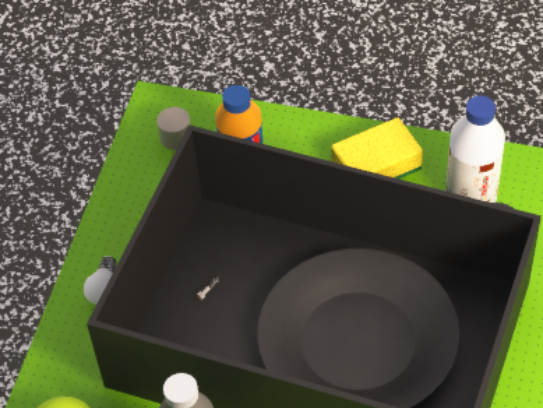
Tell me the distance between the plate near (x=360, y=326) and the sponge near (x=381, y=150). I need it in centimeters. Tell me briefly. Best guess: 22 centimeters.
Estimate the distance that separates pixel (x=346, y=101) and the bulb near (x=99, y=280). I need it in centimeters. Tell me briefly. Somewhere around 113 centimeters.
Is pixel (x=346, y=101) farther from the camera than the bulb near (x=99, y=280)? Yep.
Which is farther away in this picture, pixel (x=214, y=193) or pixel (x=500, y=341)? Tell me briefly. Pixel (x=214, y=193).
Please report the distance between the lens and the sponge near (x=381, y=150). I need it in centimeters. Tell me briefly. Roughly 160 centimeters from the viewpoint.
